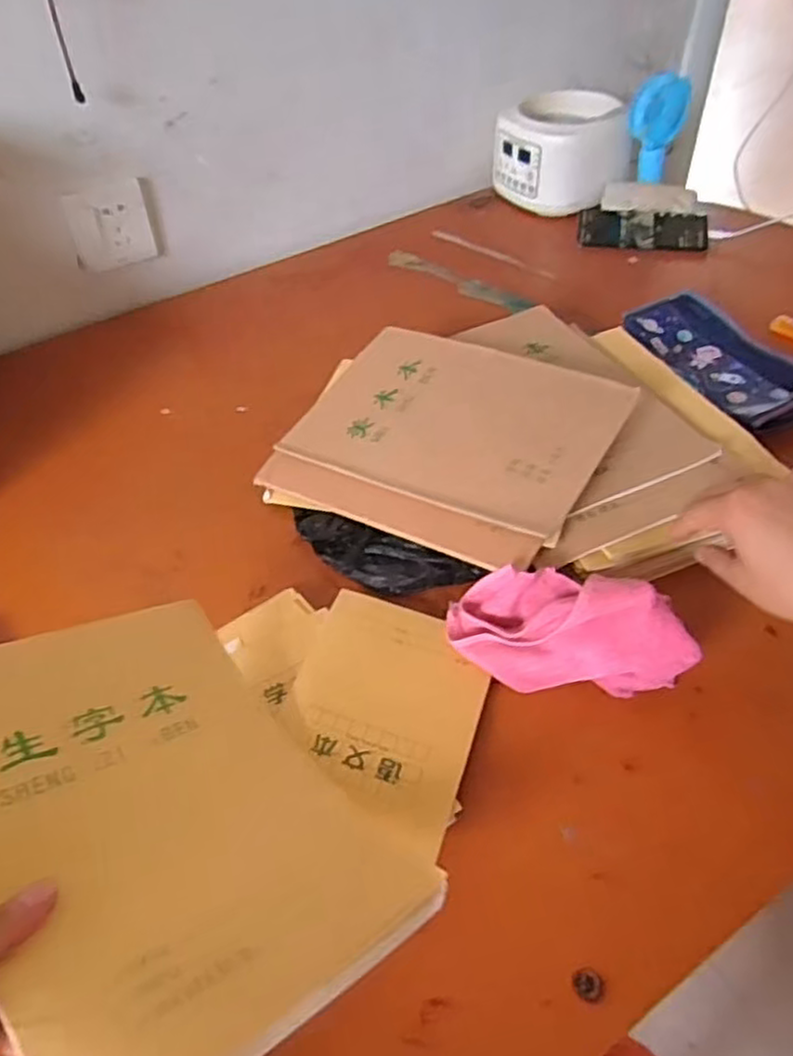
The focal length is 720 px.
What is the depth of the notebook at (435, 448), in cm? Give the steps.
Edges: (275, 450), (638, 395)
True size across the view ≈ 30.8 cm
Size in pixels = √((638 - 275)² + (450 - 395)²) = 367 px
Distance from the camera = focal length × true size / size in pixels = 720 × 30.8 / 367 = 60.4 cm
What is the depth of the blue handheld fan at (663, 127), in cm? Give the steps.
Edges: (674, 72), (639, 183)
True size across the view ≈ 14.1 cm
Size in pixels = √((674 - 639)² + (183 - 72)²) = 116 px
Distance from the camera = focal length × true size / size in pixels = 720 × 14.1 / 116 = 87.5 cm
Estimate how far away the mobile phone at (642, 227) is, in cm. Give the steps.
Edges: (577, 226), (708, 235)
True size across the view ≈ 15.9 cm
Size in pixels = √((708 - 577)² + (235 - 226)²) = 131 px
Distance from the camera = focal length × true size / size in pixels = 720 × 15.9 / 131 = 87.4 cm
